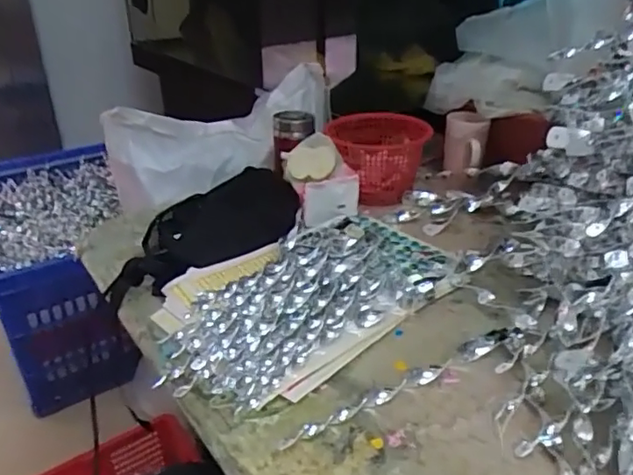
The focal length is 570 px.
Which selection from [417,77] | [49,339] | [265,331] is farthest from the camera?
[417,77]

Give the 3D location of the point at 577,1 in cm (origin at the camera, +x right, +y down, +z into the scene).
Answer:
(46.8, -42.4, 102.6)

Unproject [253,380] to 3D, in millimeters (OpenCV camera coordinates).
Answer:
(-62, 142, 565)

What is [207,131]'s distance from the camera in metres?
1.117

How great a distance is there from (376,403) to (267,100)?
0.752 m

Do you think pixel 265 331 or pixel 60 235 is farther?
pixel 60 235

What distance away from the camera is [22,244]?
1494 mm

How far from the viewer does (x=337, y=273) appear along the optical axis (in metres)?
0.703

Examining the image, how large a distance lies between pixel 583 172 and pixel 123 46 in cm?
177.9

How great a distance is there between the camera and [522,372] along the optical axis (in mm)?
608

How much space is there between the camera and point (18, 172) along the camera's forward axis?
1.891 meters

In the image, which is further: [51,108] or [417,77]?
[51,108]

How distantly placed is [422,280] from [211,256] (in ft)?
0.953

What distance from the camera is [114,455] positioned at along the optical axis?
45.69 inches

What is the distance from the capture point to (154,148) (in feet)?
3.379

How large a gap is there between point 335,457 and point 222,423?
11.6 centimetres

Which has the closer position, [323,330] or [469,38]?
[323,330]

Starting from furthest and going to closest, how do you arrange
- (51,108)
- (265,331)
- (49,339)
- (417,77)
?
(51,108)
(417,77)
(49,339)
(265,331)

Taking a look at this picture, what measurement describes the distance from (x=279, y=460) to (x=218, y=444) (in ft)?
0.201

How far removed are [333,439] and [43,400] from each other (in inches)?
48.75

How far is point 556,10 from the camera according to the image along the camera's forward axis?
1.082m

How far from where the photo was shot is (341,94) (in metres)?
1.574

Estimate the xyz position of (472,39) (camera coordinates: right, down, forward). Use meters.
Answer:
(0.330, -0.420, 1.213)
